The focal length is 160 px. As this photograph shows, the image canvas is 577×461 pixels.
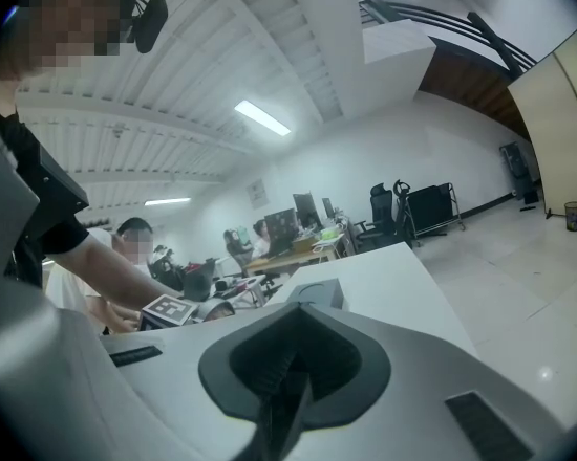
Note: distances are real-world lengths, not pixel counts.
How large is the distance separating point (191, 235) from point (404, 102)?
7.701 meters

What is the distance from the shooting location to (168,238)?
5.663 m

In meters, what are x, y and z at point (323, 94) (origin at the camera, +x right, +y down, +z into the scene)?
(0.678, -2.713, 2.484)

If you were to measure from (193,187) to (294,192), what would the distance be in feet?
11.202

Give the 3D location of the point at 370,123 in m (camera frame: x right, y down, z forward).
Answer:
(1.839, -2.412, 2.836)

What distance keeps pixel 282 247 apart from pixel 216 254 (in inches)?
164.42

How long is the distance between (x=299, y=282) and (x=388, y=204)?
242.1 cm

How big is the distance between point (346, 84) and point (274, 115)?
1548 mm

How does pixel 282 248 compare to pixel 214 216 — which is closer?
pixel 282 248

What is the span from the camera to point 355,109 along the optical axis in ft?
8.813

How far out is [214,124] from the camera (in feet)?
8.065

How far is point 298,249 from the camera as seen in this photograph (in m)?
1.628

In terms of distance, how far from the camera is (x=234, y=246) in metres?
2.666

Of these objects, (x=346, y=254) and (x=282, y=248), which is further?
(x=346, y=254)

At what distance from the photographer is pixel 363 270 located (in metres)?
0.681

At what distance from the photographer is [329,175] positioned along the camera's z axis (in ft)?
11.218

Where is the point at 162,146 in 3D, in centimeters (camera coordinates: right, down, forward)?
(-245.8, -158.1, 235.5)

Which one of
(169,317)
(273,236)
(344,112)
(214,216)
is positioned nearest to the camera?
(169,317)

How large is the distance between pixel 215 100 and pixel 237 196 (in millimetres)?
2779

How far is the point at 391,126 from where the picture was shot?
8.742ft

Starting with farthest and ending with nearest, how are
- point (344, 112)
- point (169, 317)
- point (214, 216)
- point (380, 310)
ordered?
point (214, 216) > point (344, 112) > point (380, 310) > point (169, 317)

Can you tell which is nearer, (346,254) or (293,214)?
(293,214)

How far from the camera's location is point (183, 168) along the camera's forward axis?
345.7 centimetres
